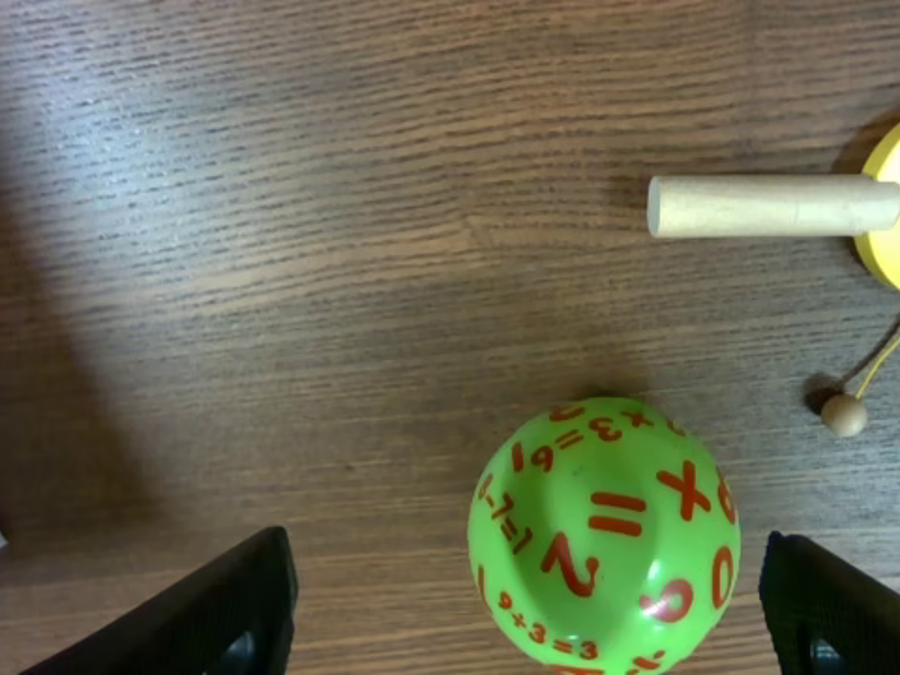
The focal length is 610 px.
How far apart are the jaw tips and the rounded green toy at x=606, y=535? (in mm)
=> roughly 29 mm
